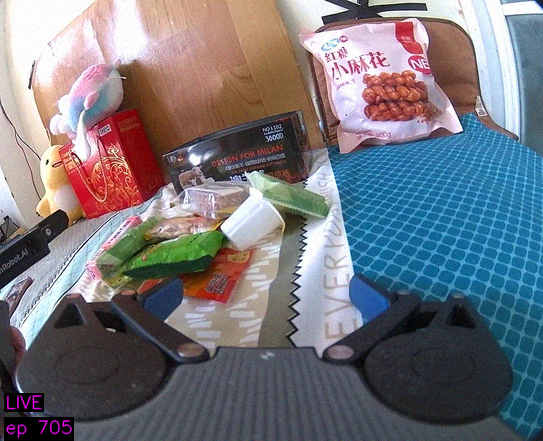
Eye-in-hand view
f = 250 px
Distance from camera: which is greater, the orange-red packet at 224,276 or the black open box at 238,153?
The black open box
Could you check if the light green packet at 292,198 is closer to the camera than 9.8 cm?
No
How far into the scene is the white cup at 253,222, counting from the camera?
20.7 cm
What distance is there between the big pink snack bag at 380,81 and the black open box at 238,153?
22.9 cm
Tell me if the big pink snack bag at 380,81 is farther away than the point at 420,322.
Yes
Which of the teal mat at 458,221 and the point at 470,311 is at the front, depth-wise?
The point at 470,311
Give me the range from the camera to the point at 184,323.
15.3 cm
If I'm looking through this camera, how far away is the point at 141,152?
47.0 cm
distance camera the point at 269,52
38.0 cm
